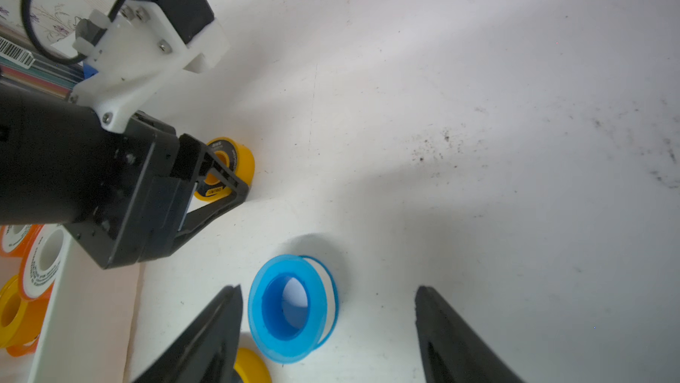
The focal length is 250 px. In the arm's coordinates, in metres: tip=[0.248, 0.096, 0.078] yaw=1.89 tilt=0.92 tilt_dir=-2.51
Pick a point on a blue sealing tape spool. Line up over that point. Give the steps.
Blue sealing tape spool: at (286, 340)
Going straight down, the gripper lands at: (368, 288)
Error right in the picture ≈ -0.045 m
Error up in the picture ≈ -0.025 m
Picture right, in the arm's axes = (cos(yaw), sin(yaw)) = (cos(1.89), sin(1.89)) = (-0.314, 0.949)
Picture up, in the arm's axes = (-sin(yaw), cos(yaw)) = (-0.949, -0.314)
Move = error right × picture right + error up × picture up = -0.045 × (-0.314, 0.949) + (-0.025) × (-0.949, -0.314) = (0.038, -0.035) m
New position = tip + move = (0.248, 0.096) + (0.038, -0.035) = (0.286, 0.061) m
Distance to move = √(0.038² + (-0.035)²) = 0.052 m
Lined up already (within 0.02 m)? 0.052 ≥ 0.02, so no
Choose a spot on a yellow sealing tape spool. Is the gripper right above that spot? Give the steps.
Yellow sealing tape spool: at (231, 152)
Going straight down, the gripper lands at: (368, 288)
Error right in the picture ≈ -0.107 m
Error up in the picture ≈ 0.096 m
Picture right, in the arm's axes = (cos(yaw), sin(yaw)) = (cos(1.89), sin(1.89)) = (-0.314, 0.949)
Picture up, in the arm's axes = (-sin(yaw), cos(yaw)) = (-0.949, -0.314)
Move = error right × picture right + error up × picture up = -0.107 × (-0.314, 0.949) + 0.096 × (-0.949, -0.314) = (-0.058, -0.132) m
New position = tip + move = (0.248, 0.096) + (-0.058, -0.132) = (0.190, -0.036) m
Distance to move = √((-0.058)² + (-0.132)²) = 0.144 m
Lined up (within 0.02 m)? 0.144 ≥ 0.02, so no
